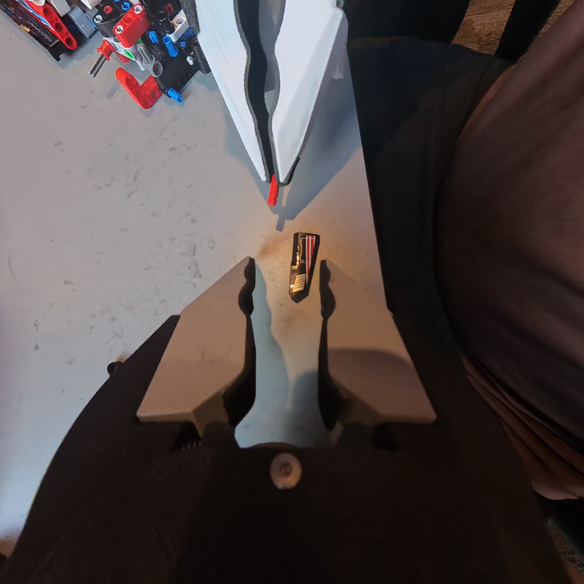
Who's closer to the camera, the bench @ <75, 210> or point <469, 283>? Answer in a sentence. The closer one is the bench @ <75, 210>.
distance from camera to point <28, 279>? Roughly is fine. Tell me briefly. 0.17 m.
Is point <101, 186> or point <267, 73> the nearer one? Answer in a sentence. The nearer one is point <267, 73>.
